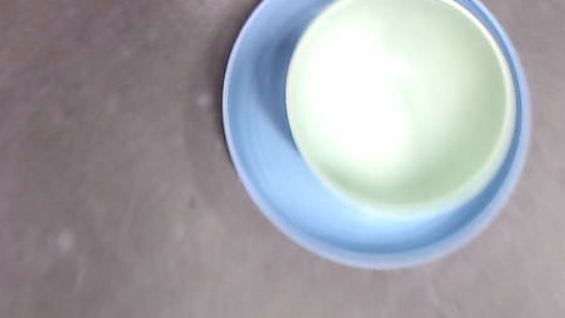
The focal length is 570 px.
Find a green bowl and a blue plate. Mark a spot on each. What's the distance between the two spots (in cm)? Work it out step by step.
Green bowl: pixel (401, 88), depth ≈ 39.4 cm
Blue plate: pixel (349, 234), depth ≈ 37.7 cm
Gap across the image ≈ 10.8 cm
Depth gap = 39.4 - 37.7 = 1.7 cm
Distance = √(gap across the image² + depth gap²) = √(10.8² + 1.7²) = 10.9 cm
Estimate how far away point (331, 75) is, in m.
0.385
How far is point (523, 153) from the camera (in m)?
0.409
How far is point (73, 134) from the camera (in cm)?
36.2
